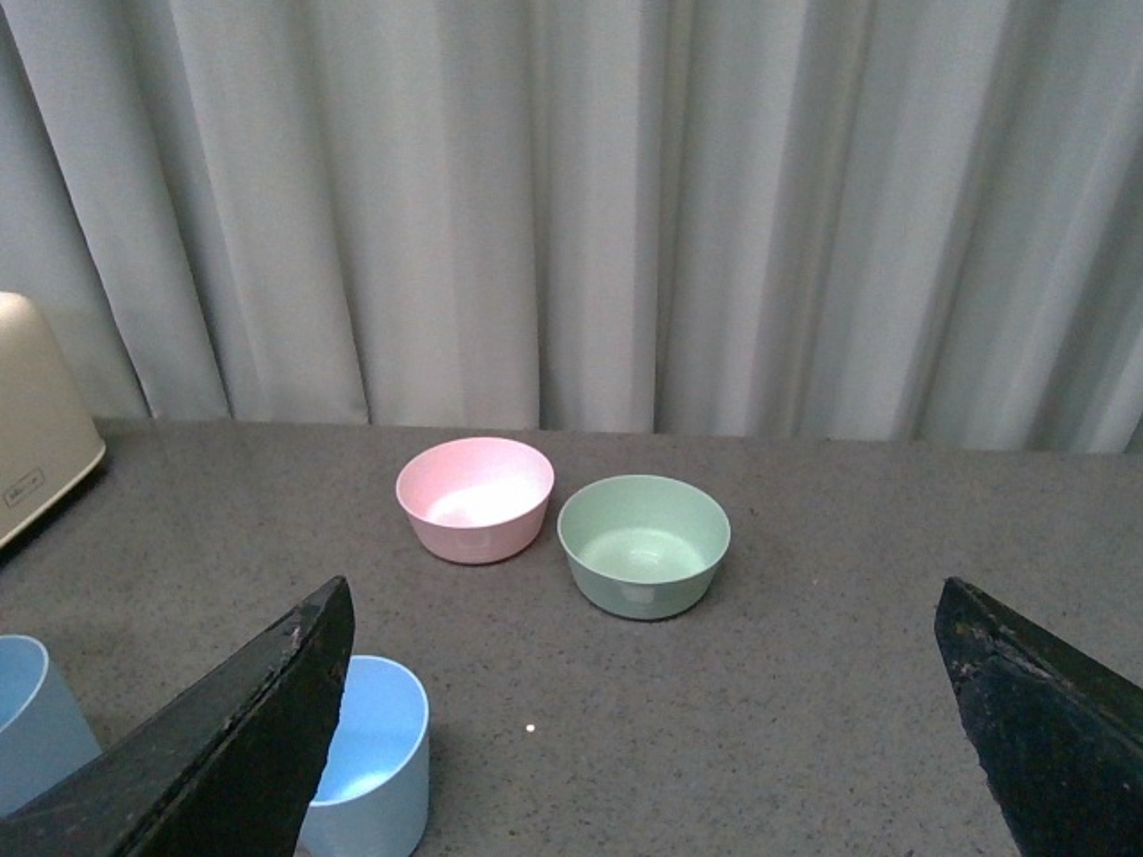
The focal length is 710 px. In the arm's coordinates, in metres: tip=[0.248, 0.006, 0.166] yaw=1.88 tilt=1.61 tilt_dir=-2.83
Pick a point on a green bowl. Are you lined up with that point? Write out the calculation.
Green bowl: pixel (645, 540)
Where the gripper would land, going straight down: below the image
Error right in the image ≈ 0.038 m
Error up in the image ≈ 0.366 m
Image right, in the arm's axes = (cos(yaw), sin(yaw)) = (cos(1.88), sin(1.88)) = (-0.304, 0.953)
Image up, in the arm's axes = (-sin(yaw), cos(yaw)) = (-0.953, -0.304)
Move = error right * image right + error up * image up = 0.038 * (-0.304, 0.953) + 0.366 * (-0.953, -0.304) = (-0.360, -0.075) m
Goal = tip + move = (0.248, 0.006) + (-0.360, -0.075) = (-0.112, -0.069) m
Length of the move = sqrt((-0.360)^2 + (-0.075)^2) = 0.368 m
Lined up (within 0.02 m)? 0.368 >= 0.02, so no
